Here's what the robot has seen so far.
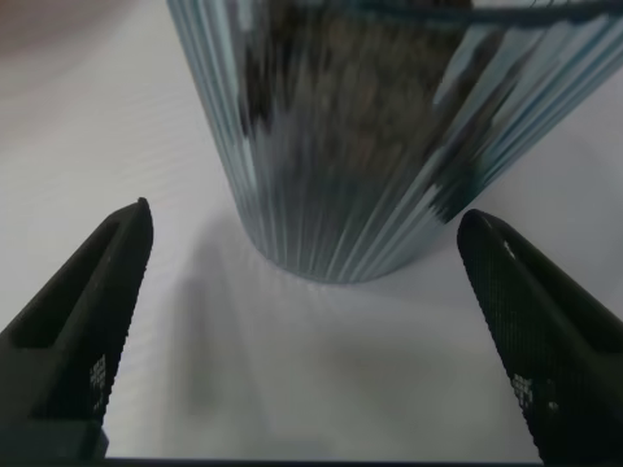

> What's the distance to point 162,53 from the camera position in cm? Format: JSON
{"answer_cm": 17.8}
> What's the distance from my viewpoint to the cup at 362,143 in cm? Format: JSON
{"answer_cm": 6.6}
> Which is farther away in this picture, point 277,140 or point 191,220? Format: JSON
{"answer": "point 191,220"}
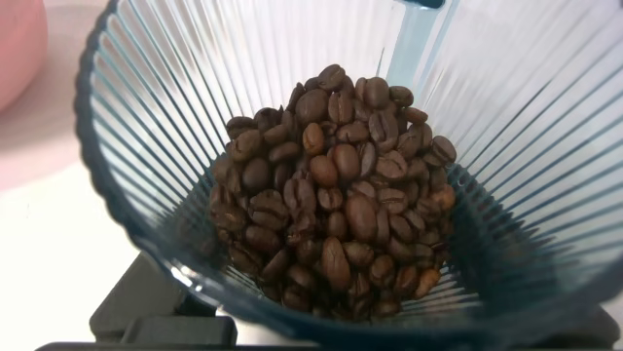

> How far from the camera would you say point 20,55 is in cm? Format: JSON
{"answer_cm": 14.8}
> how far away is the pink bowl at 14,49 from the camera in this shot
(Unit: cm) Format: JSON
{"answer_cm": 14.4}
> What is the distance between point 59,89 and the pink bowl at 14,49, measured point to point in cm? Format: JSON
{"answer_cm": 4.7}
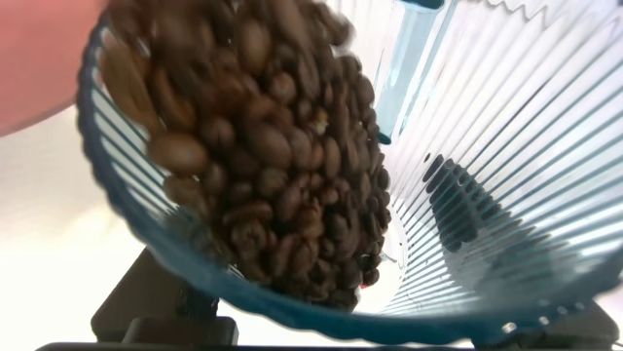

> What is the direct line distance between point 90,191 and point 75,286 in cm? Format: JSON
{"answer_cm": 6.8}
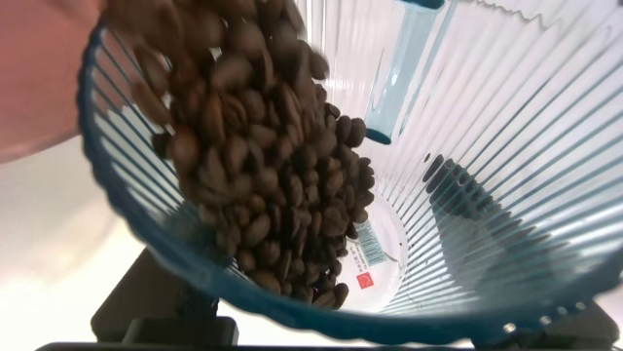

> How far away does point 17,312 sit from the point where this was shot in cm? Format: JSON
{"answer_cm": 16.4}
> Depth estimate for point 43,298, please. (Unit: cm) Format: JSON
{"answer_cm": 17.7}
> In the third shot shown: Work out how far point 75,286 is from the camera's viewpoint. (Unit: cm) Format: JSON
{"answer_cm": 20.7}
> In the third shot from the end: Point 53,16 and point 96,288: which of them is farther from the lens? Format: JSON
{"answer": "point 53,16"}
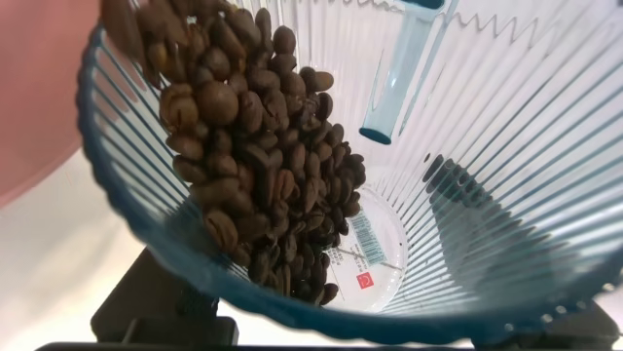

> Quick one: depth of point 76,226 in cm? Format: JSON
{"answer_cm": 18.9}
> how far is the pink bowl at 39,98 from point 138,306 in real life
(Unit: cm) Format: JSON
{"answer_cm": 7.5}
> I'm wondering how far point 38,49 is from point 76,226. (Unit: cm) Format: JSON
{"answer_cm": 12.4}
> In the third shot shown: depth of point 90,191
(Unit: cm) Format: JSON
{"answer_cm": 19.3}
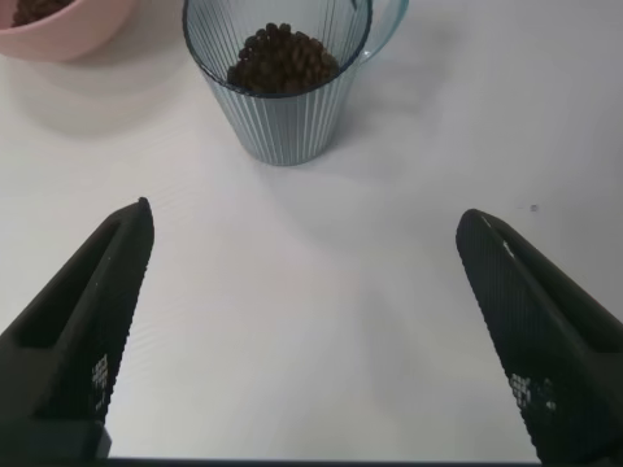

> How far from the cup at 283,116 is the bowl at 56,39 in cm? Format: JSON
{"answer_cm": 16.3}
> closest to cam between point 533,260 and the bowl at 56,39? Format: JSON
{"answer": "point 533,260"}
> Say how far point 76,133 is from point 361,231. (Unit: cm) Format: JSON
{"answer_cm": 21.4}
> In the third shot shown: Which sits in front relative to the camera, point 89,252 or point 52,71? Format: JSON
{"answer": "point 52,71"}
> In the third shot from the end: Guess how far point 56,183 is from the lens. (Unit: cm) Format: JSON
{"answer_cm": 15.8}
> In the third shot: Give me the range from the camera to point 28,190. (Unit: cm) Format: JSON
{"answer_cm": 15.5}
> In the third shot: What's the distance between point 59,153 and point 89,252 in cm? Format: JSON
{"answer_cm": 7.8}
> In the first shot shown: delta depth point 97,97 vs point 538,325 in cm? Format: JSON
{"answer_cm": 7.6}
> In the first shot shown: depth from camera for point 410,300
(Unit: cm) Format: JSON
{"answer_cm": 14.3}
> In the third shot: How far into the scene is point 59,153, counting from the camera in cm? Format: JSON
{"answer_cm": 16.5}
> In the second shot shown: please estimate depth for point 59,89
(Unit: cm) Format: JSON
{"answer_cm": 18.8}
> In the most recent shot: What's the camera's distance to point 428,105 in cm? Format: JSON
{"answer_cm": 30.2}
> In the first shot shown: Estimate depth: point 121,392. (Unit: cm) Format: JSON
{"answer_cm": 12.2}
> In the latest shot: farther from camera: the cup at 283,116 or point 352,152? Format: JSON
{"answer": "point 352,152"}
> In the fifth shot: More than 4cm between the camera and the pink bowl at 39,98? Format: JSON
{"answer": true}
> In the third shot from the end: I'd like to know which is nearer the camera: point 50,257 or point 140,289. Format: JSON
{"answer": "point 140,289"}
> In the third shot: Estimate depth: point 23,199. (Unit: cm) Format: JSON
{"answer_cm": 15.5}
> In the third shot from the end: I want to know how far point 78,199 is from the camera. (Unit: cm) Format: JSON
{"answer_cm": 17.5}
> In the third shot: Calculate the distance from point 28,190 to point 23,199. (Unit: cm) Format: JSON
{"answer_cm": 0.5}
